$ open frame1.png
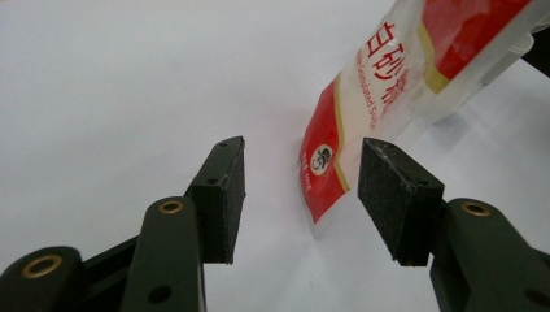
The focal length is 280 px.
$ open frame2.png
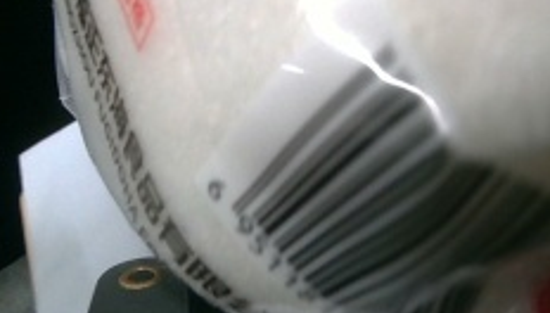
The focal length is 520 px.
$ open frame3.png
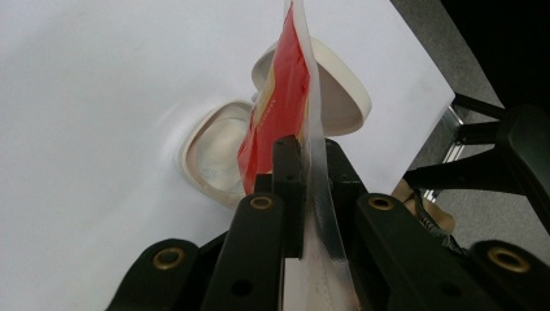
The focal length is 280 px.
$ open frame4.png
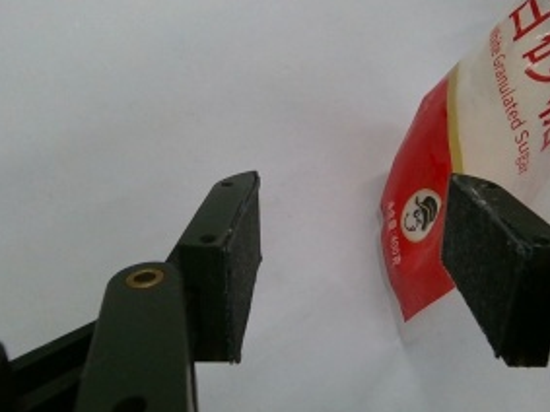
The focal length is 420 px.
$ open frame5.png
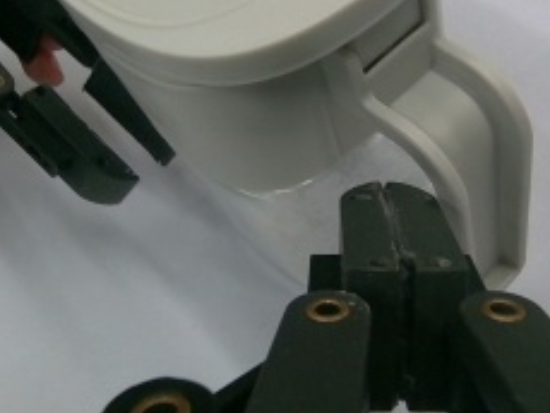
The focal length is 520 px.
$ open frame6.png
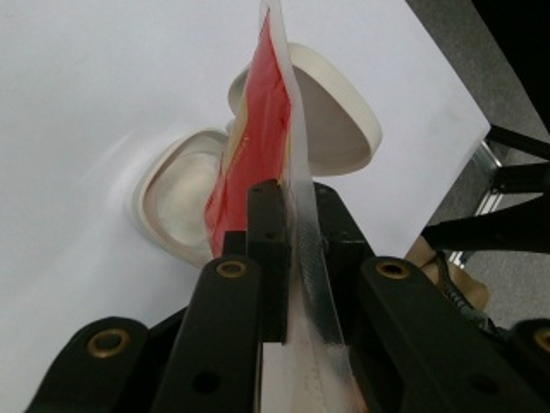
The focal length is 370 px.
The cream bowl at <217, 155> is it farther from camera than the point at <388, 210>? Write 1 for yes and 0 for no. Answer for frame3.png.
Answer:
1
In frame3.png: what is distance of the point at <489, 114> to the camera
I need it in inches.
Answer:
49.0
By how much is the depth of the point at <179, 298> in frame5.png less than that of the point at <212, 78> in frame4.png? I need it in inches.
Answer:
1.8
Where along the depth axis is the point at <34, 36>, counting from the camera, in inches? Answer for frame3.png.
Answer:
9.6
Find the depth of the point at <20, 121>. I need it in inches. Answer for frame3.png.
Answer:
9.4
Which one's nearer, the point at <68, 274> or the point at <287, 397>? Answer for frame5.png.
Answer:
point at <287, 397>
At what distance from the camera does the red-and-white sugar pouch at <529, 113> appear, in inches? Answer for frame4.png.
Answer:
5.5
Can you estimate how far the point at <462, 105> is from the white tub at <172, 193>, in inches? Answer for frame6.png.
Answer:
13.9
